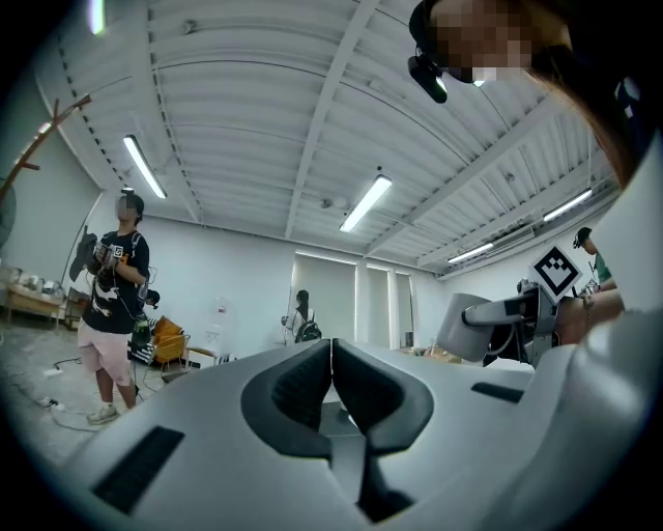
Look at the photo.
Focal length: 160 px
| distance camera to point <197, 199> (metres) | 2.53 |
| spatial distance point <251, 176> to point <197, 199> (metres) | 1.54 |
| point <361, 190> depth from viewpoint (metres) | 2.41 |
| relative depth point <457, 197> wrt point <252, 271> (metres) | -1.03 |
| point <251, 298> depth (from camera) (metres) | 3.11 |
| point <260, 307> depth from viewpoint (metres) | 3.13 |
